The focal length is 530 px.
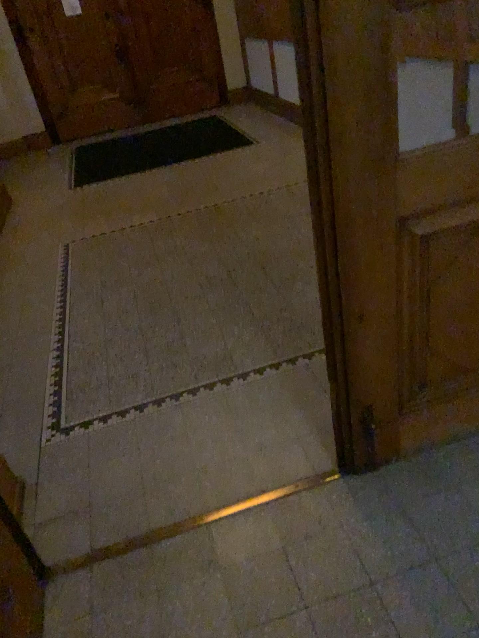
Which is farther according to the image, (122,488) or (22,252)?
(22,252)

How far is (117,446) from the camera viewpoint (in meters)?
2.15

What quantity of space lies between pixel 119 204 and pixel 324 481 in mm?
3697

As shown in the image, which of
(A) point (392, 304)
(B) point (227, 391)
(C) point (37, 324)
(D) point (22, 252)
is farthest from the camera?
(D) point (22, 252)

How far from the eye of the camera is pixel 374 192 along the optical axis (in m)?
1.33

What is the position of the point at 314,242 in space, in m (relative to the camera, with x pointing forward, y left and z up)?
(1.40, -0.20, 0.19)

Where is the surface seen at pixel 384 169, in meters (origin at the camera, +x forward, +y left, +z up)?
(1.31, -0.36, 0.35)

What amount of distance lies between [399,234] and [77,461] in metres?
1.51

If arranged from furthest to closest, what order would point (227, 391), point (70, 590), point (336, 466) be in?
point (227, 391) → point (336, 466) → point (70, 590)

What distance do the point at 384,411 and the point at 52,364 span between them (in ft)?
5.80

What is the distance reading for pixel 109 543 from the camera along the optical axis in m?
1.75

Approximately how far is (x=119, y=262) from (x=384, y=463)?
8.15ft

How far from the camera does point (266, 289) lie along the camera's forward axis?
3.03m

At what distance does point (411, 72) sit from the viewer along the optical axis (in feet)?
12.2

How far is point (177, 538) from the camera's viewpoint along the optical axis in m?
1.73

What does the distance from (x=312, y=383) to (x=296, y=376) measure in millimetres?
89

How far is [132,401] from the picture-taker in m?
2.37

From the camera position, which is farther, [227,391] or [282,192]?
[282,192]

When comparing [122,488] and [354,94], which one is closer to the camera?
[354,94]

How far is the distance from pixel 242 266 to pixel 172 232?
3.14ft

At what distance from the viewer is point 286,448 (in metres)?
1.98

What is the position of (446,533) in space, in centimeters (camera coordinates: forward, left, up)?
(158, -62, -66)

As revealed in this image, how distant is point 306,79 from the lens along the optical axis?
47.2 inches
